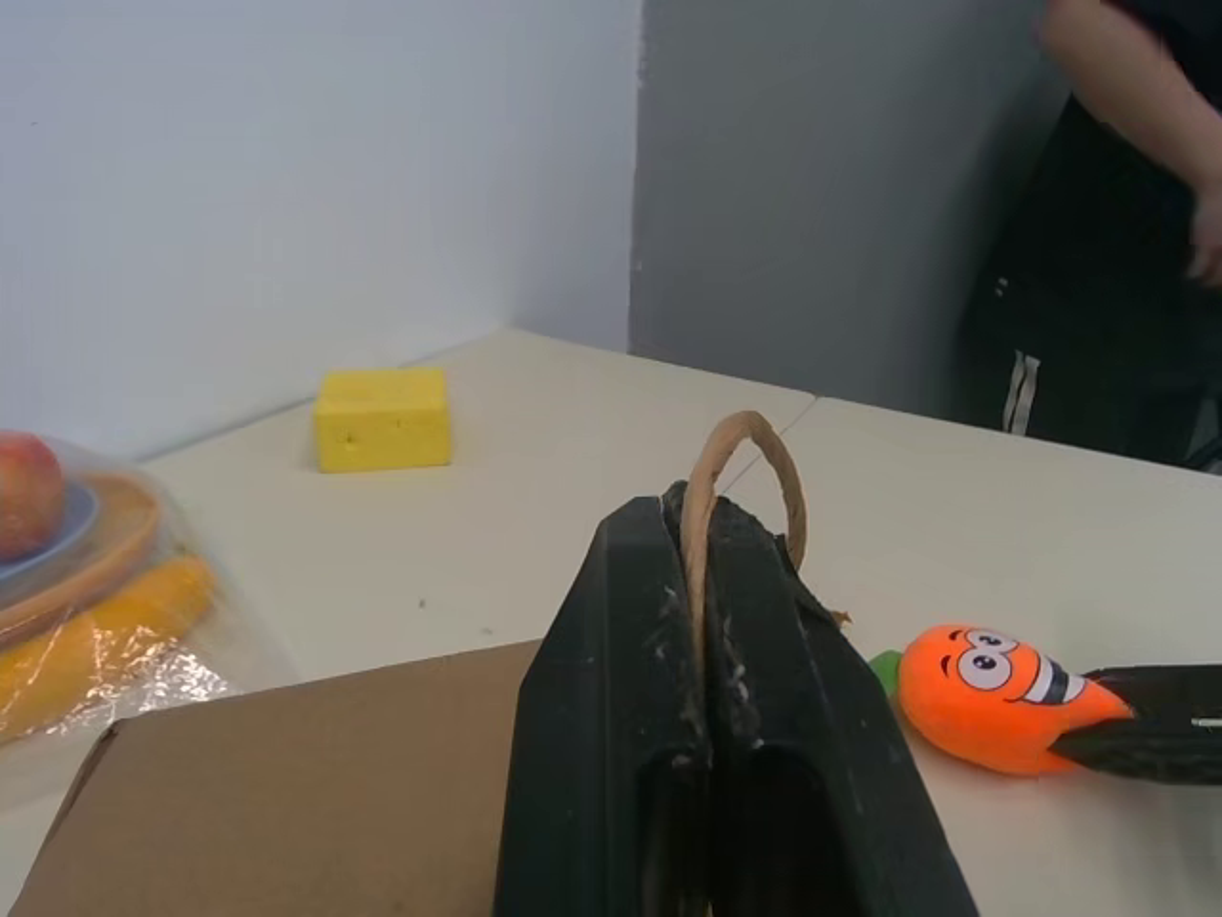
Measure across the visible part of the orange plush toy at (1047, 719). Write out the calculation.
Real span ≈ 4.7 cm
Endpoints: (1039, 774), (1057, 663)
Apparent span = sqrt((1057 - 1039)^2 + (774 - 663)^2) = 112 px
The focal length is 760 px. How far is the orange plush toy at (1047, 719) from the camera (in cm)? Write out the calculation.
Distance = focal length * real span / apparent span = 760 * 4.7 / 112 = 31.9 cm
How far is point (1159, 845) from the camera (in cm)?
30.3
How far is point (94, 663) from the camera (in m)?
0.34
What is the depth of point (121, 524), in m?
0.42
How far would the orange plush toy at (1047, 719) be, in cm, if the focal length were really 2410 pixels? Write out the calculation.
Distance = focal length * real span / apparent span = 2410 * 4.7 / 112 = 101.1 cm
